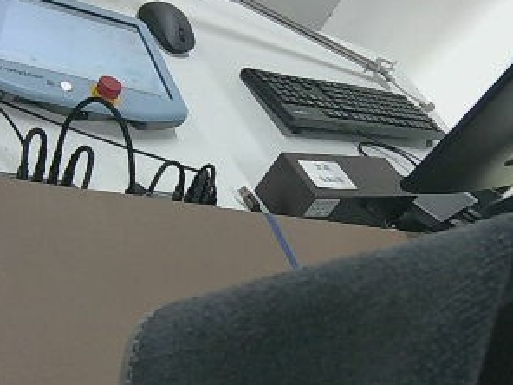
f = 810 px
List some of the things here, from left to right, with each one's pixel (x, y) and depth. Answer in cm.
- black computer mouse: [168, 25]; 119.0 cm
- black keyboard: [300, 104]; 124.9 cm
- black cardboard box: [340, 188]; 102.2 cm

